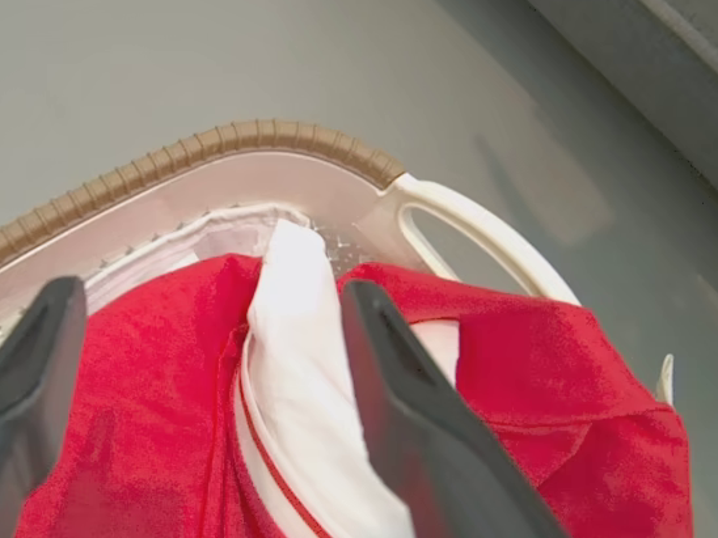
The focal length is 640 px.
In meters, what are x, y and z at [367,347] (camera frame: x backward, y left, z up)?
(-0.095, -0.001, -0.011)

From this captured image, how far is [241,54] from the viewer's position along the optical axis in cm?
42.4

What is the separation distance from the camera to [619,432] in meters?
0.231

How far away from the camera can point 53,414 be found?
0.261 ft

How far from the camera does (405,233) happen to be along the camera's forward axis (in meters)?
0.264

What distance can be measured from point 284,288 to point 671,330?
330 mm

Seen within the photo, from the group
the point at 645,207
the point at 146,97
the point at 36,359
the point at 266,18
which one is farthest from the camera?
the point at 645,207

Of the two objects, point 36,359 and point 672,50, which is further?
point 672,50

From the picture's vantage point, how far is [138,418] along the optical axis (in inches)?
8.57

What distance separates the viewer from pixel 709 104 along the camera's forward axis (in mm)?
410

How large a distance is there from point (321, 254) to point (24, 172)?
0.223 m

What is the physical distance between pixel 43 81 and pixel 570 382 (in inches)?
13.26

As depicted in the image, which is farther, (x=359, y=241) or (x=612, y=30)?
(x=612, y=30)

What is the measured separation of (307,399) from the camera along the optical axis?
0.221 meters

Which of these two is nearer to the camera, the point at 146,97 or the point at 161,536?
the point at 161,536

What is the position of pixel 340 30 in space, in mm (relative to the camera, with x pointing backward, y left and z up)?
(-457, 13, 168)

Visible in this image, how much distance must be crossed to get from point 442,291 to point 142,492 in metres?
0.132

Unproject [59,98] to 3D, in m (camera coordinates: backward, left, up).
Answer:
(-0.371, 0.184, 0.109)

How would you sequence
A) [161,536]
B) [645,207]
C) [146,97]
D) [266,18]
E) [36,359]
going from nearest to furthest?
[36,359]
[161,536]
[146,97]
[266,18]
[645,207]

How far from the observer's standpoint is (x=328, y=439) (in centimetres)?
22.4

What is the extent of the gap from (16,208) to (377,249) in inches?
8.44

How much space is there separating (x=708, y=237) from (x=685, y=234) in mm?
17

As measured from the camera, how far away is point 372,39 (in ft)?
1.522
